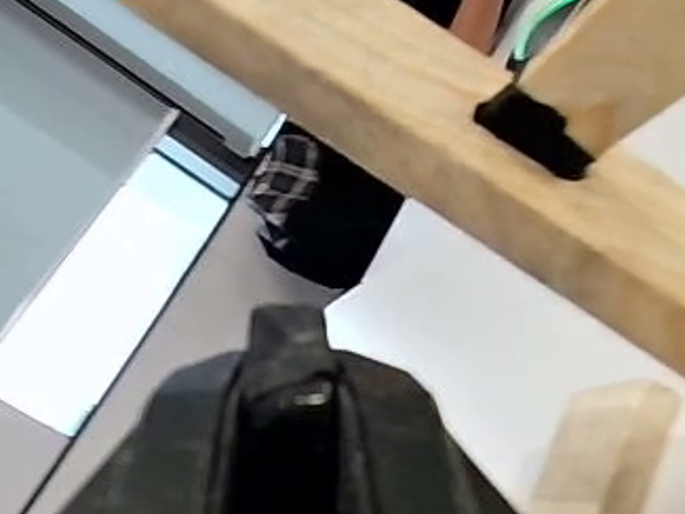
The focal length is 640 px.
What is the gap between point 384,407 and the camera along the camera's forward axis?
78mm

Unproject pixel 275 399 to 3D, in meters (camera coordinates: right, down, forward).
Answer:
(-0.008, 0.018, 0.078)

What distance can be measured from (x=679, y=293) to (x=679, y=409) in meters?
0.131

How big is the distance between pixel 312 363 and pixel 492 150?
0.076 meters

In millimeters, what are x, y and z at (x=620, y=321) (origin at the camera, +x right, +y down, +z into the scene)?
(60, 15, 147)

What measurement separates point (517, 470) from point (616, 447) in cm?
6.9

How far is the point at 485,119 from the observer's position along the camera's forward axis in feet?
0.470

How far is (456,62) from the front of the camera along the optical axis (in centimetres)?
15.3

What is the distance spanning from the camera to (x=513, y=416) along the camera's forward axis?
32.6 centimetres

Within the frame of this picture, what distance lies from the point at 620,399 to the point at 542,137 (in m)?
0.148

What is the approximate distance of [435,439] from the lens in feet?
0.238

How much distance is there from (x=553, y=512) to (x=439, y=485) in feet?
0.642

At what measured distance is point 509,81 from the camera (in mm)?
156

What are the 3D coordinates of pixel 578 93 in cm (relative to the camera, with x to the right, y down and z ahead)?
(4.5, -3.1, 13.6)

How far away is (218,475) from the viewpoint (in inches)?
2.51

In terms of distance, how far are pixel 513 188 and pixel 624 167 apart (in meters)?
0.032

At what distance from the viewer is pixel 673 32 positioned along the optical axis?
0.123 metres

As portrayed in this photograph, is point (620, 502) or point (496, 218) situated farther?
point (620, 502)

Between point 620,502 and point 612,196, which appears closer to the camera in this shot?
point 612,196

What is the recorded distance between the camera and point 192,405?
0.078m
